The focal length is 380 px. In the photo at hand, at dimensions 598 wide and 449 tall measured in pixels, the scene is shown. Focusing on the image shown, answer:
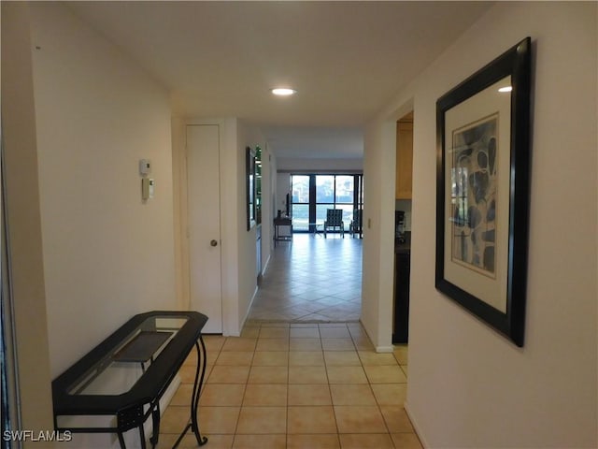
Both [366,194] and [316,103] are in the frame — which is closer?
[316,103]

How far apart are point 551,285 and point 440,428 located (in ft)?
3.88

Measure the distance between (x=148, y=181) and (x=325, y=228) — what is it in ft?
31.3

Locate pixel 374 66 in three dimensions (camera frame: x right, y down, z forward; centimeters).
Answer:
(40, -84, 203)

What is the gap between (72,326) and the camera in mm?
1407

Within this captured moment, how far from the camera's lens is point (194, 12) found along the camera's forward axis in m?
1.39

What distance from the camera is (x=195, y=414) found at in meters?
2.15

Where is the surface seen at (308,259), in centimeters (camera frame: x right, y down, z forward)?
(20, 72, 784)

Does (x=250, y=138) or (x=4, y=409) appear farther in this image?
(x=250, y=138)

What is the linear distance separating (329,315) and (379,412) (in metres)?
1.95

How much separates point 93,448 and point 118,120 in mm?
1435

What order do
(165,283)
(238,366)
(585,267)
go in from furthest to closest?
(238,366) → (165,283) → (585,267)

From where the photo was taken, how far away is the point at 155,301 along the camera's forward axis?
90.4 inches

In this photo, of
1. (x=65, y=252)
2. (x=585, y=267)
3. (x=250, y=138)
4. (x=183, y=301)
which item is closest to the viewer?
(x=585, y=267)

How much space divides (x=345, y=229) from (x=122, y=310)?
1041 centimetres

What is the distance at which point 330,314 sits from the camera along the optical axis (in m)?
4.43

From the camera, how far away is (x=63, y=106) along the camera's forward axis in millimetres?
1349

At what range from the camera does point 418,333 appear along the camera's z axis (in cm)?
226

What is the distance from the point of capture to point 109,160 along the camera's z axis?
5.60 ft

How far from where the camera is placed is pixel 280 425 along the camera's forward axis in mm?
2312

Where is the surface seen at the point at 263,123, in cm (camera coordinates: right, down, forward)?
(-36, -103, 388)

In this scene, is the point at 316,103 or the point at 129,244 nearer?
the point at 129,244

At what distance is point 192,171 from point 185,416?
2.11 meters
